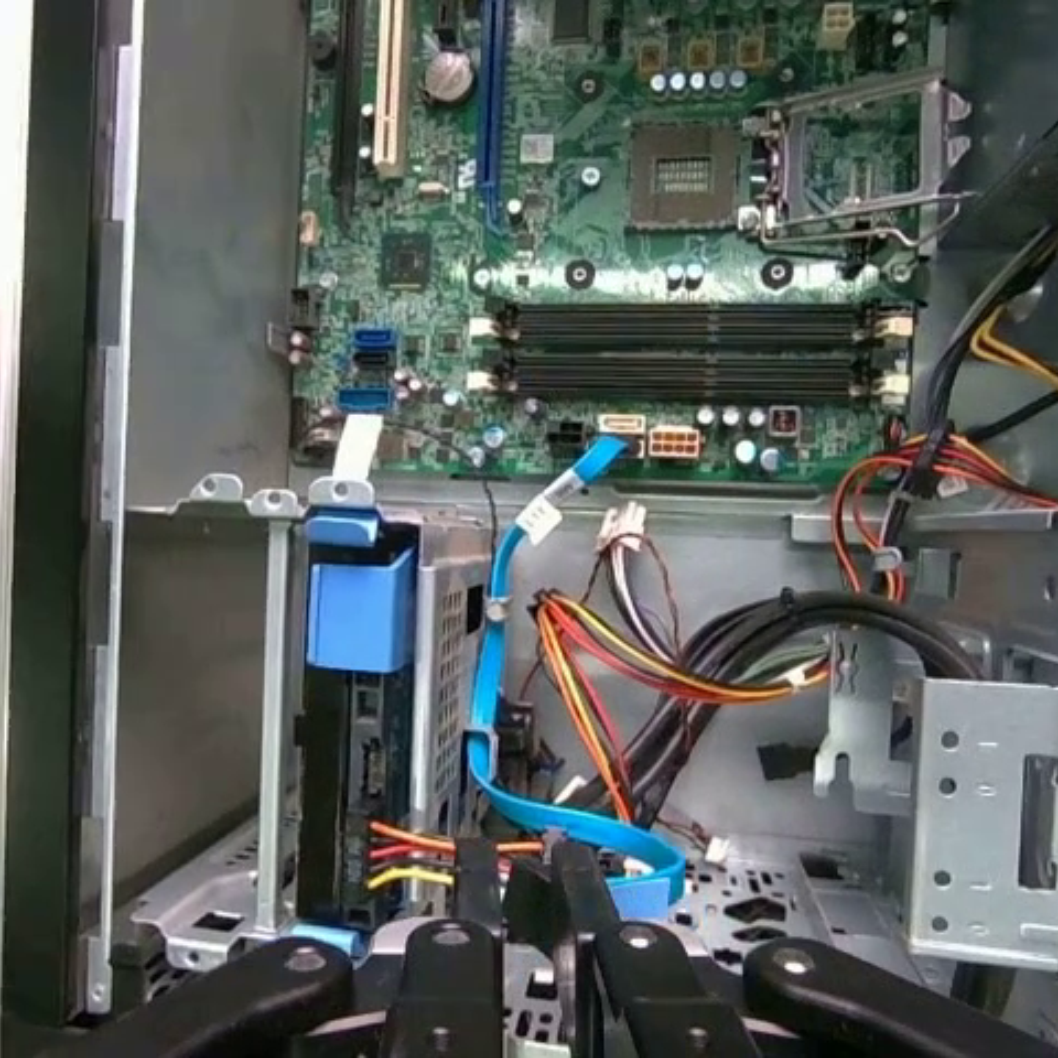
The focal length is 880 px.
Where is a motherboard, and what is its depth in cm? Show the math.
Pixel: (642, 221)
Edges: (300, 244), (929, 244)
Span in the image = 929 - 300 = 629 px
Actual span ≈ 24.0 cm
Depth = focal length · actual span / span in the image = 880 · 24.0 / 629 = 33.6 cm
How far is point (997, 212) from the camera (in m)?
0.291
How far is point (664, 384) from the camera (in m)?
0.333
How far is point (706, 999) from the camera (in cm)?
9.4
